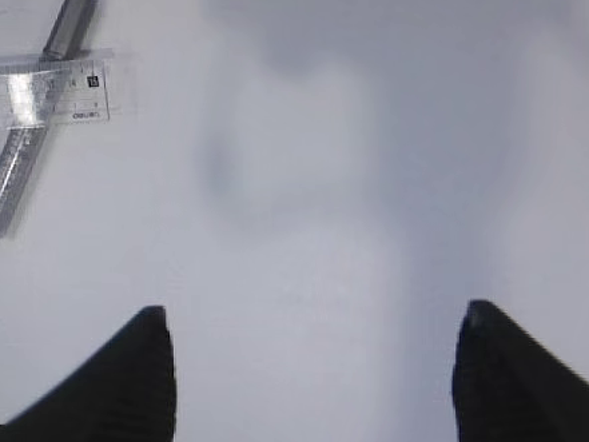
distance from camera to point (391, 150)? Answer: Maybe 31.5 cm.
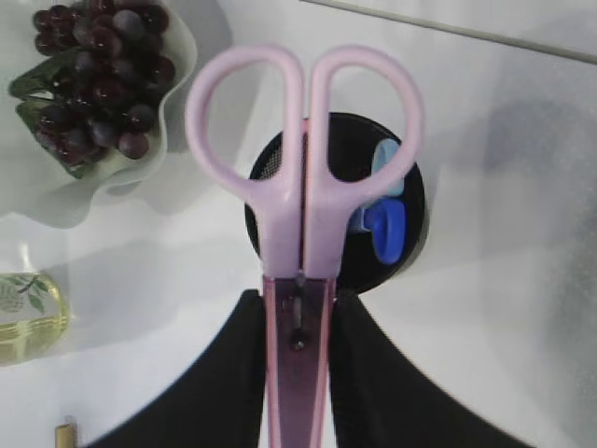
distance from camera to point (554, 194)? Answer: Maybe 26.6 cm.
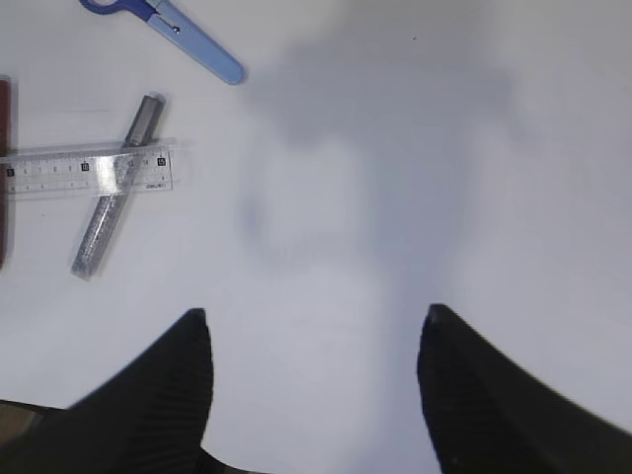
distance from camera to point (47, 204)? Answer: Maybe 33.4 cm.
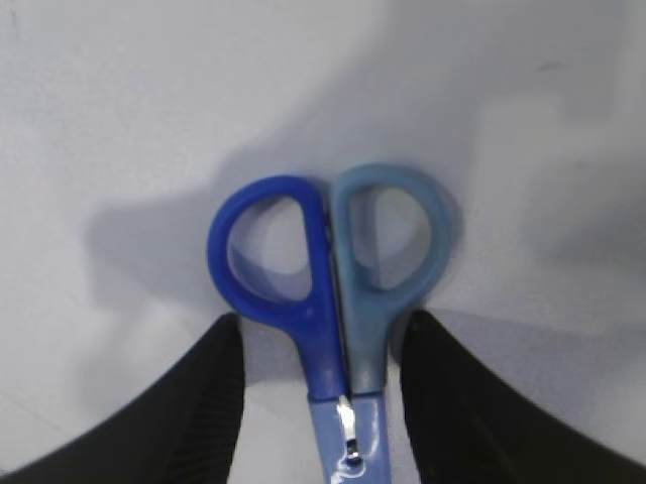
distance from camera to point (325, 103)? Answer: Maybe 10.3 cm.
